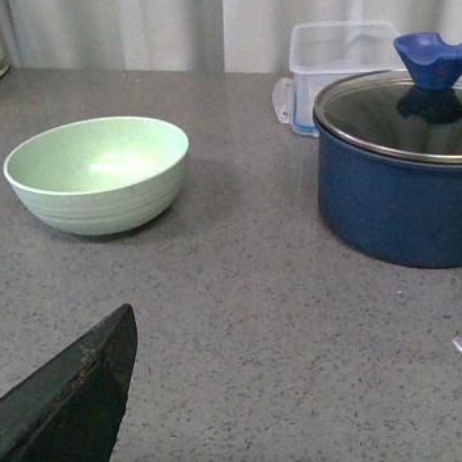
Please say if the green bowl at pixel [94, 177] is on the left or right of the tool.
left
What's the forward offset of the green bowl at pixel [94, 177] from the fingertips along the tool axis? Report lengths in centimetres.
32.0 cm
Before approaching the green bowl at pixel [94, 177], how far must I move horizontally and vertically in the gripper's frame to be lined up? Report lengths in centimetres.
18.3 cm left; 13.5 cm down
